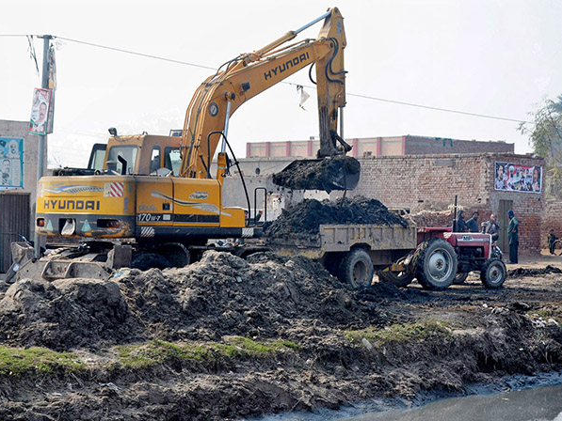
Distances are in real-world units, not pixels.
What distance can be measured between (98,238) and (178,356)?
4.08 meters

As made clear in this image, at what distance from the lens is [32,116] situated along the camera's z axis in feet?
60.2

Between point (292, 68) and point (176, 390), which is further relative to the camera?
point (292, 68)

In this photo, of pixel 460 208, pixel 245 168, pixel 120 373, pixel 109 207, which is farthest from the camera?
pixel 245 168

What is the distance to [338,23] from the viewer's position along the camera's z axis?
17.9 m

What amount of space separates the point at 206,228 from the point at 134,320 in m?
3.73

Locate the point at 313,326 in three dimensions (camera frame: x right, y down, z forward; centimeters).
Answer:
(47, 164, 1102)

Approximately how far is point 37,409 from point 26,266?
6163mm

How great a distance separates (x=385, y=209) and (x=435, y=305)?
3.54 meters

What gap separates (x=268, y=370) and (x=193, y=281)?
1.98 meters

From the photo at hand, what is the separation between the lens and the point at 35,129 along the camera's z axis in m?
18.3

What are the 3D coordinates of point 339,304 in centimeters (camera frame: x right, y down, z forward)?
(90, 146, 1205)

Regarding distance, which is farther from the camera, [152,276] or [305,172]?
[305,172]

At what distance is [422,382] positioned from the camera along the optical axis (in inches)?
414

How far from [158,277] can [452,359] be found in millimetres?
4454

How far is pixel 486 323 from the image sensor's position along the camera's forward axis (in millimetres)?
12853

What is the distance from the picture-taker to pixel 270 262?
12.8 m

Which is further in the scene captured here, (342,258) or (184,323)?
(342,258)

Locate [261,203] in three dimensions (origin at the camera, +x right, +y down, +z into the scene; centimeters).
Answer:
(-64, -23, 2518)

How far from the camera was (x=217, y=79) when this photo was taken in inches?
594

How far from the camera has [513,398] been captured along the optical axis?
10.6m

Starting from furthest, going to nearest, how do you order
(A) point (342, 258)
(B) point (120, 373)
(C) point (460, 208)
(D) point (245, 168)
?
1. (D) point (245, 168)
2. (C) point (460, 208)
3. (A) point (342, 258)
4. (B) point (120, 373)

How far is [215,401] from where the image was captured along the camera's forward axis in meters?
8.71
